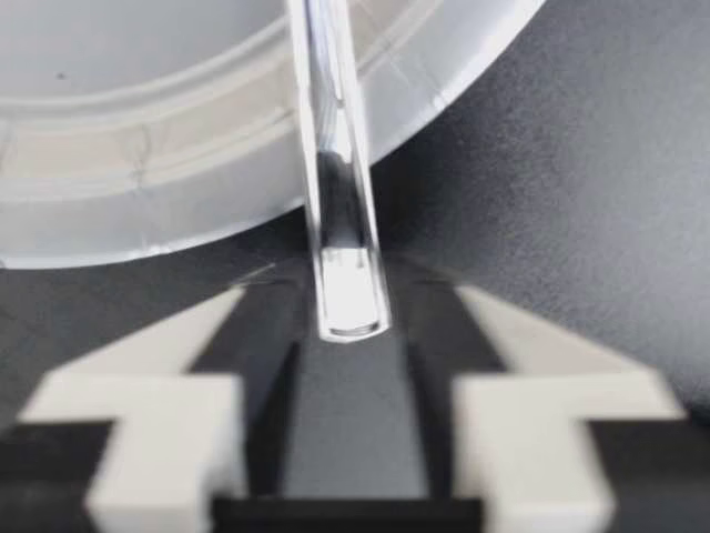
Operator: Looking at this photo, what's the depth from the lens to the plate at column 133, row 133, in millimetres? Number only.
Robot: 141
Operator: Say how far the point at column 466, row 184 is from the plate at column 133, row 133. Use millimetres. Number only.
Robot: 70
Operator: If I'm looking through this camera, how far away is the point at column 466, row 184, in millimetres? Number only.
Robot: 152
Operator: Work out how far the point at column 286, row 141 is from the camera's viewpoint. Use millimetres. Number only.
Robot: 134
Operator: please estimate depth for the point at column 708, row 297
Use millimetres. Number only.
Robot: 164
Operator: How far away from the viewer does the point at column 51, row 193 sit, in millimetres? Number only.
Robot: 141
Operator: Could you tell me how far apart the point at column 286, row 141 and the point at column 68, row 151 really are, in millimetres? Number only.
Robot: 46
